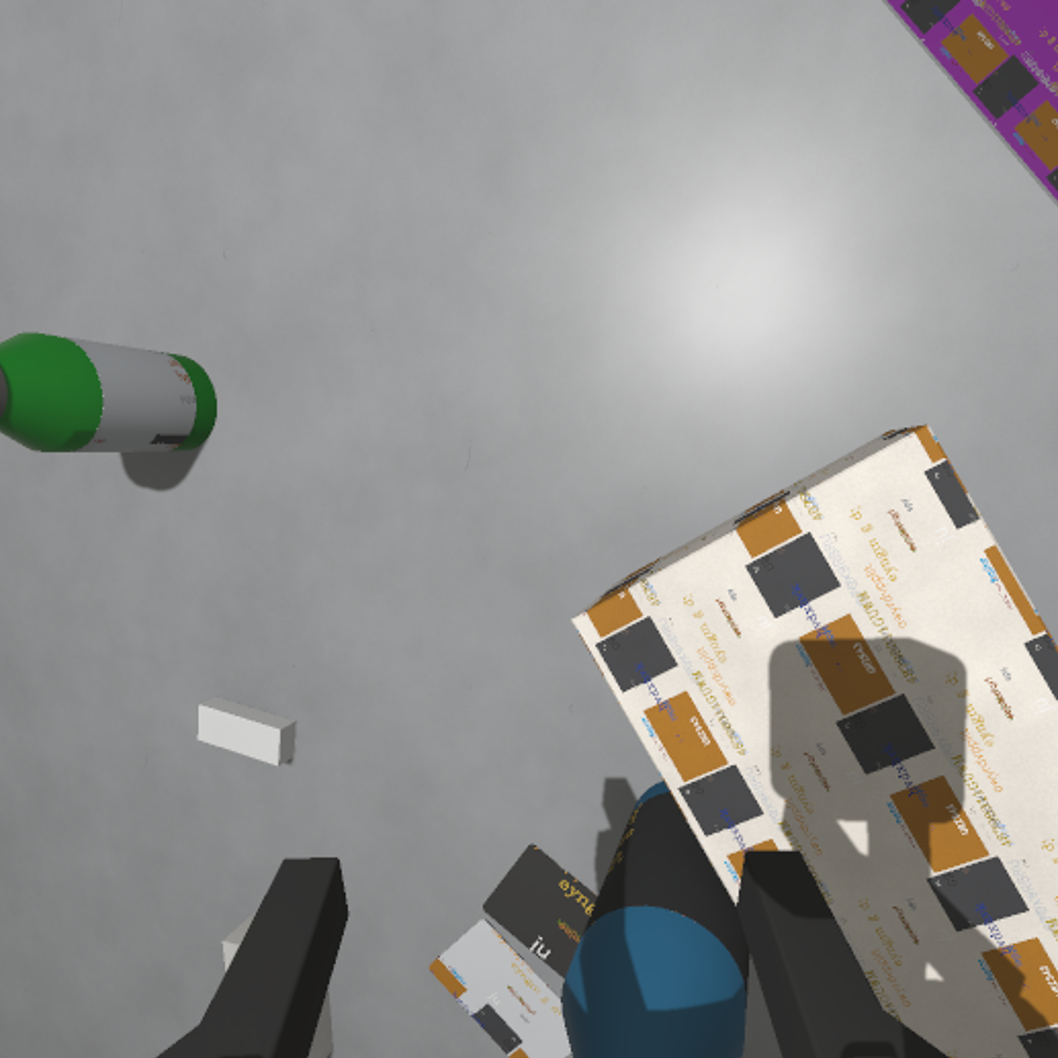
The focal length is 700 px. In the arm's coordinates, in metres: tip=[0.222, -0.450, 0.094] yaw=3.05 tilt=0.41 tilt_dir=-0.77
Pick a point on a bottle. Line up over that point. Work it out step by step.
Bottle: pixel (655, 987)
Going straight down, the gripper lands at: (664, 659)
Error right in the picture ≈ 0.006 m
Error up in the picture ≈ -0.090 m
Picture right, in the arm's axes = (cos(yaw), sin(yaw)) = (cos(3.05), sin(3.05)) = (-0.996, 0.091)
Picture up, in the arm's axes = (-sin(yaw), cos(yaw)) = (-0.091, -0.996)
Move = error right × picture right + error up × picture up = 0.006 × (-0.996, 0.091) + (-0.090) × (-0.091, -0.996) = (0.002, 0.090) m
New position = tip + move = (0.222, -0.450) + (0.002, 0.090) = (0.224, -0.360) m
Distance to move = √(0.002² + 0.090²) = 0.090 m
Already lined up (within 0.02 m)? 0.090 ≥ 0.02, so no
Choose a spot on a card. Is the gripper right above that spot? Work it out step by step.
Card: pixel (543, 907)
Going straight down, the gripper lands at: (664, 659)
Error right in the picture ≈ -0.074 m
Error up in the picture ≈ -0.168 m
Picture right, in the arm's axes = (cos(yaw), sin(yaw)) = (cos(3.05), sin(3.05)) = (-0.996, 0.091)
Picture up, in the arm's axes = (-sin(yaw), cos(yaw)) = (-0.091, -0.996)
Move = error right × picture right + error up × picture up = -0.074 × (-0.996, 0.091) + (-0.168) × (-0.091, -0.996) = (0.089, 0.161) m
New position = tip + move = (0.222, -0.450) + (0.089, 0.161) = (0.311, -0.289) m
Distance to move = √(0.089² + 0.161²) = 0.184 m
Lined up (within 0.02 m)? 0.184 ≥ 0.02, so no
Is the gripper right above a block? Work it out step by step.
Block: pixel (246, 731)
Going straight down, the gripper lands at: (664, 659)
Error right in the picture ≈ -0.248 m
Error up in the picture ≈ -0.084 m
Picture right, in the arm's axes = (cos(yaw), sin(yaw)) = (cos(3.05), sin(3.05)) = (-0.996, 0.091)
Picture up, in the arm's axes = (-sin(yaw), cos(yaw)) = (-0.091, -0.996)
Move = error right × picture right + error up × picture up = -0.248 × (-0.996, 0.091) + (-0.084) × (-0.091, -0.996) = (0.255, 0.061) m
New position = tip + move = (0.222, -0.450) + (0.255, 0.061) = (0.477, -0.389) m
Distance to move = √(0.255² + 0.061²) = 0.262 m
Lined up (within 0.02 m)? 0.262 ≥ 0.02, so no
